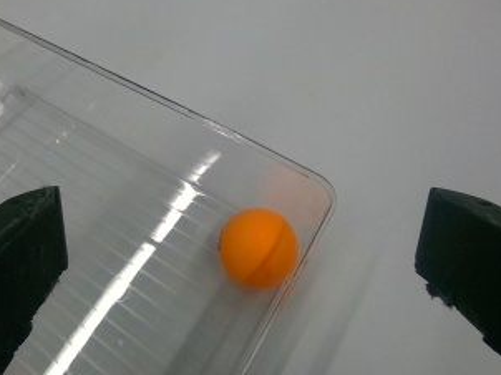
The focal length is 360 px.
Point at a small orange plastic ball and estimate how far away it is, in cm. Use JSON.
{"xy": [259, 248], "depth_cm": 17.2}
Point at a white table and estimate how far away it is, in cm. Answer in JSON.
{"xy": [437, 77], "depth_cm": 26.3}
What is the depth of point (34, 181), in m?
0.246
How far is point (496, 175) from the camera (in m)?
0.224
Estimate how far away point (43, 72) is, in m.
0.233
